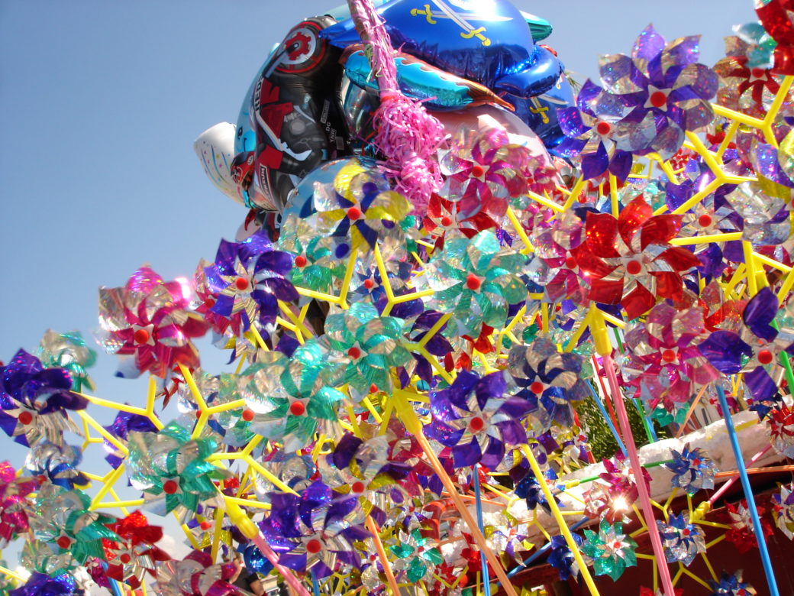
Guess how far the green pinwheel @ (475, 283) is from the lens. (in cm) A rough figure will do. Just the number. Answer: 109
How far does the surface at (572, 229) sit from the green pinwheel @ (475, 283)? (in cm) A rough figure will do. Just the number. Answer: 11
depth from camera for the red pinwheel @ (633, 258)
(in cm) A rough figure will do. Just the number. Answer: 106
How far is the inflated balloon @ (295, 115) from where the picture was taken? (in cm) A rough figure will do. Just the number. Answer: 241
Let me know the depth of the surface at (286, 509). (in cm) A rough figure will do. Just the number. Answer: 113
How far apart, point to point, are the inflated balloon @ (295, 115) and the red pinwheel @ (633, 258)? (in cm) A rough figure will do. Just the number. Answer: 147
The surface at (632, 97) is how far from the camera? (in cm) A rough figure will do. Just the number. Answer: 107
